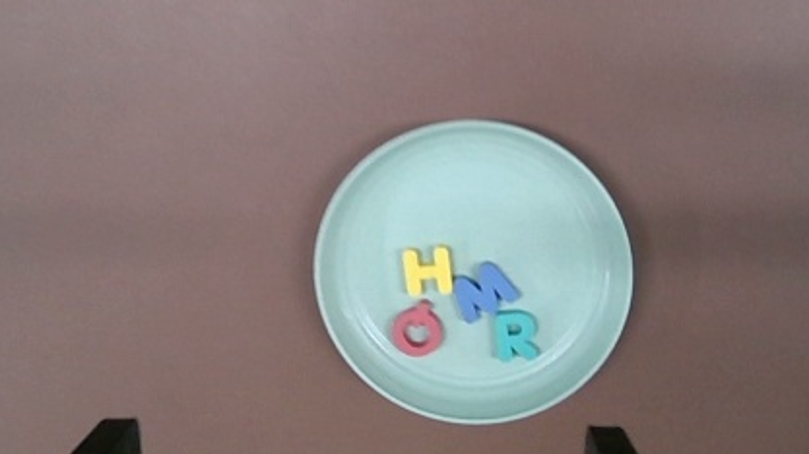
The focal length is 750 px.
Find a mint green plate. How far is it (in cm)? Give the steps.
Location: (493, 191)
Endpoints: (315, 271), (631, 271)
Apparent size = 631 - 315 = 316 px
Actual size ≈ 19.9 cm
Depth = focal length * actual size / apparent size = 750 * 19.9 / 316 = 47.2 cm
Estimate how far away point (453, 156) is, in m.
0.480
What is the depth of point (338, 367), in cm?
52.3
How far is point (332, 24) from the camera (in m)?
0.478
